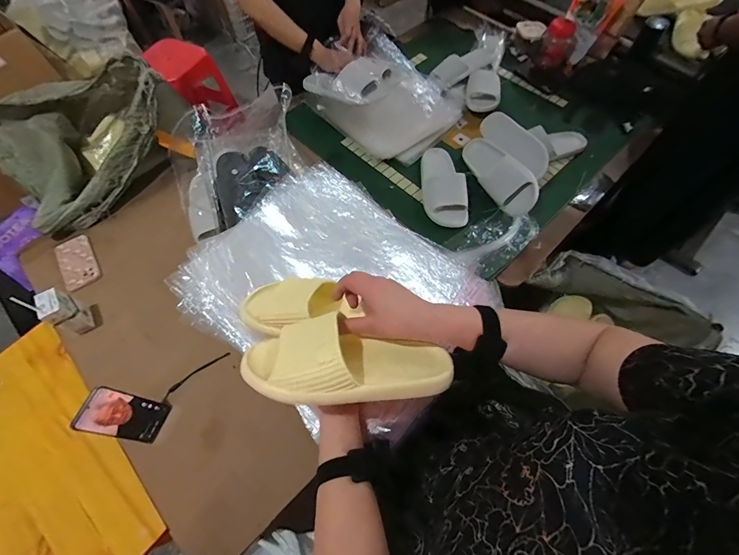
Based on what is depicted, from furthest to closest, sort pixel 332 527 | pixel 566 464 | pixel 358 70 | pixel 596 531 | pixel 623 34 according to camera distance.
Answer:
pixel 623 34 → pixel 358 70 → pixel 332 527 → pixel 566 464 → pixel 596 531

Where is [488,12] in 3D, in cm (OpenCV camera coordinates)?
(53.6, -119.3, 153.3)

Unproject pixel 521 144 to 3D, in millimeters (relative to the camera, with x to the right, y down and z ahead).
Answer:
(464, -407, 1042)

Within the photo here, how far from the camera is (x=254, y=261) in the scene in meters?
0.588

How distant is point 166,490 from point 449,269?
2.254 ft

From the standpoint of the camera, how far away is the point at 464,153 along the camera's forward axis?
3.619 ft

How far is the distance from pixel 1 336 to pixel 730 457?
2.379m

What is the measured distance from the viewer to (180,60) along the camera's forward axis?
5.957ft

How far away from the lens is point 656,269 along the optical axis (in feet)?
6.165

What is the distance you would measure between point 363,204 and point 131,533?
77.3 cm

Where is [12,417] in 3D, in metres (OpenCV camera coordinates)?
(-0.791, 0.310, 0.755)

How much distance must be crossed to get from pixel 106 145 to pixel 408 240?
115.7cm

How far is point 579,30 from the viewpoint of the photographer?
134.8 centimetres

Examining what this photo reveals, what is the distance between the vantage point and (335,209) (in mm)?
627

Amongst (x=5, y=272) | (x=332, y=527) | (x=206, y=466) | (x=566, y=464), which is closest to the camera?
(x=566, y=464)

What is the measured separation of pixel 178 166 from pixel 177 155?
11.1 centimetres

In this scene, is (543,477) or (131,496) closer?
(543,477)

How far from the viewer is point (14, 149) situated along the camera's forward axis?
3.529 feet

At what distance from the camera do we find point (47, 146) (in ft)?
3.519

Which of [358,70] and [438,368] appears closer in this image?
[438,368]

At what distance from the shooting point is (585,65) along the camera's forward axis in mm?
1416

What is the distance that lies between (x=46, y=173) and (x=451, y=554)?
4.759 ft

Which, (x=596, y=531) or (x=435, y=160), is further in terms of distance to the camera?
(x=435, y=160)
